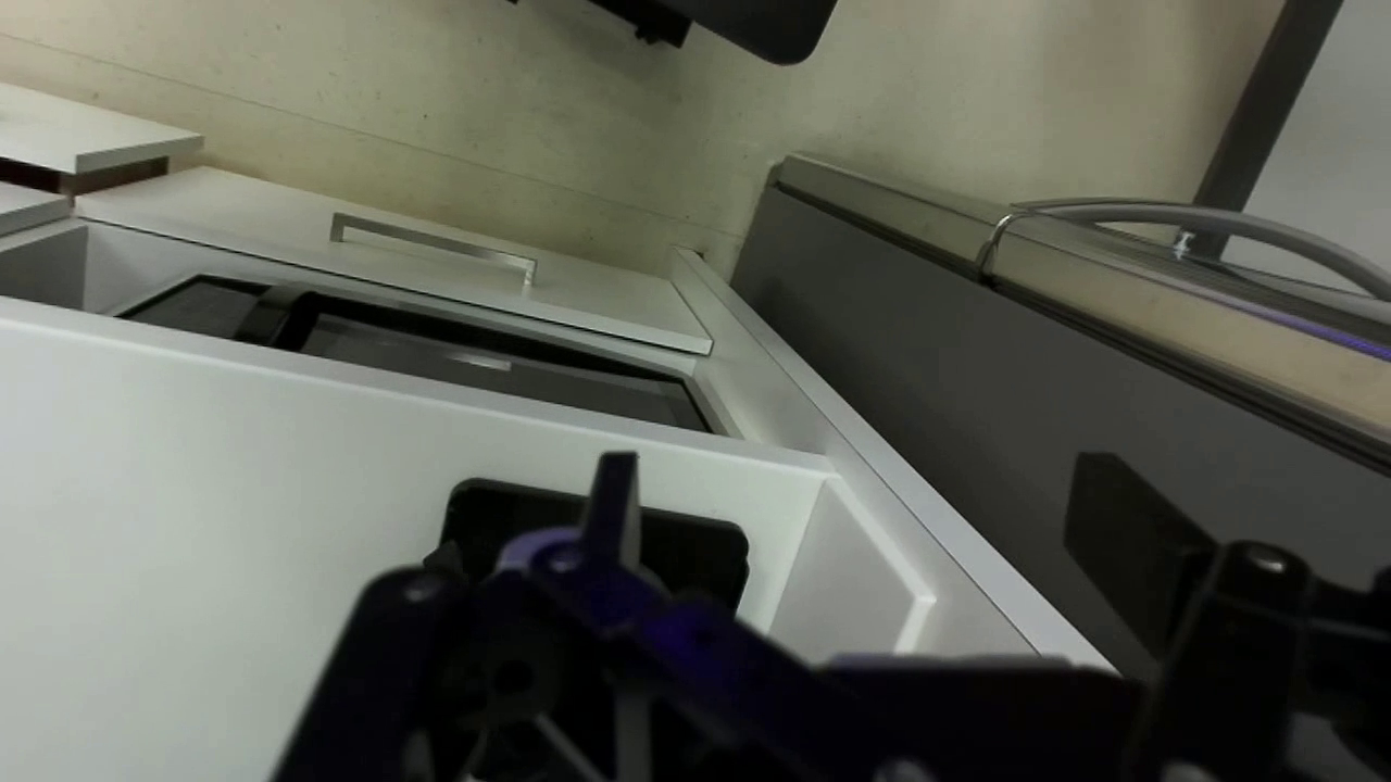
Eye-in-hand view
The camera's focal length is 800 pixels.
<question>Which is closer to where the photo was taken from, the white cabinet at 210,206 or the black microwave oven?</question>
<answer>black microwave oven</answer>
